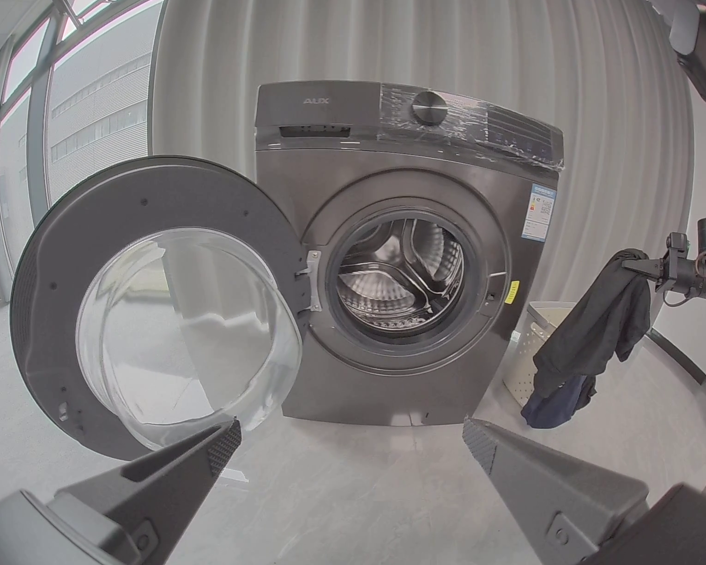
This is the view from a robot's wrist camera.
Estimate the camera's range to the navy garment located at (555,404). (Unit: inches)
21.3 in
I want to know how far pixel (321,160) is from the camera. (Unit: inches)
15.1 in
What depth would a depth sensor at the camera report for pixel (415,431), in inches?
25.4 in
